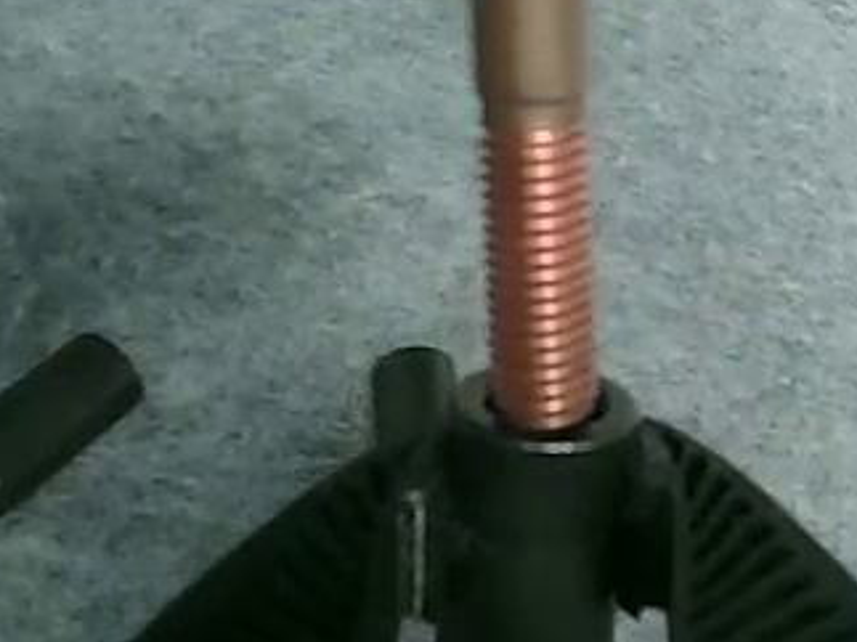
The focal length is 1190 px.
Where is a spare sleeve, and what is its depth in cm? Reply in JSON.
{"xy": [35, 423], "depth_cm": 21.7}
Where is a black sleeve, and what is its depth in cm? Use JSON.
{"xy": [524, 622], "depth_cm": 11.9}
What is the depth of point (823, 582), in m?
0.10
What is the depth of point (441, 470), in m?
0.12
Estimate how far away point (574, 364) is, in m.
0.12
